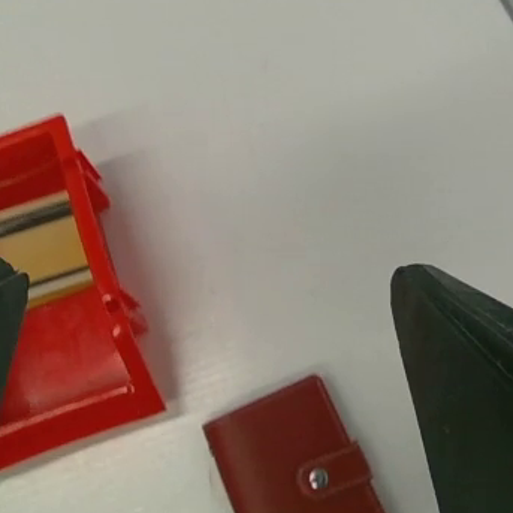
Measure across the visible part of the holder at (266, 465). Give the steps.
Real span ≈ 8.3 cm
Edge pixels: (233, 511), (367, 459)
Span in the image = √((367 − 233)² + (511 − 459)²) = 144 px
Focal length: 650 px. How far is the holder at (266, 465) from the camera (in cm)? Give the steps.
Distance = focal length × real span ÷ span in the image = 650 × 8.3 ÷ 144 = 37.5 cm
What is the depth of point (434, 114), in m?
0.45
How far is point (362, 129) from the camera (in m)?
0.46
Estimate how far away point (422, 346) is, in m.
0.13
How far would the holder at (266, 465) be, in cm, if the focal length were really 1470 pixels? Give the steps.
Distance = focal length × real span ÷ span in the image = 1470 × 8.3 ÷ 144 = 84.7 cm
